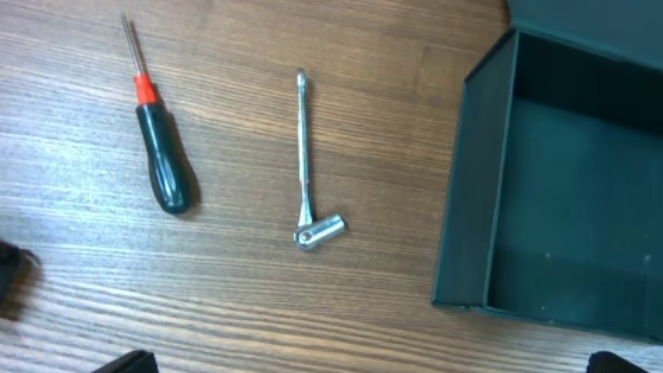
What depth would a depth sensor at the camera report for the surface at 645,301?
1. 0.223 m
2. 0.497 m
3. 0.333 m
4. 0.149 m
3
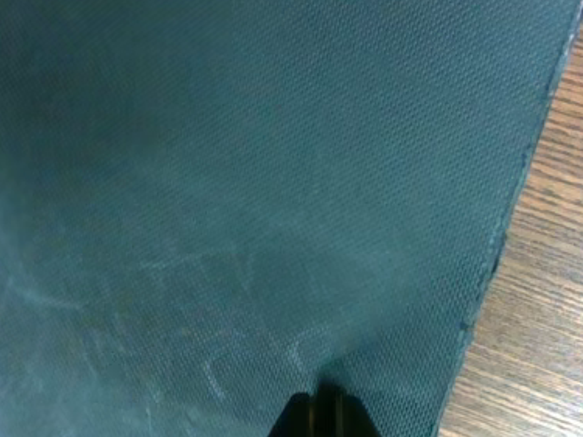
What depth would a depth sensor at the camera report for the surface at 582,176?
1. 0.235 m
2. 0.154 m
2
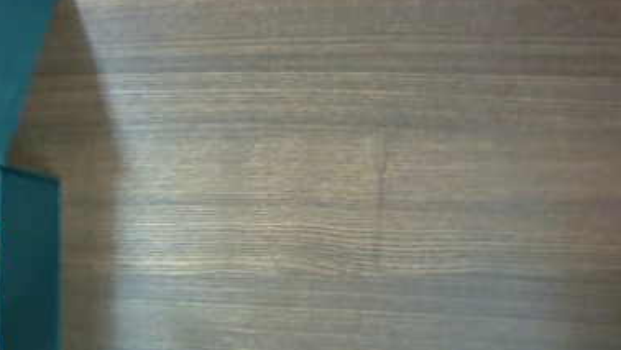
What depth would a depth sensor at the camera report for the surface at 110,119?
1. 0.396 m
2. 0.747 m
1
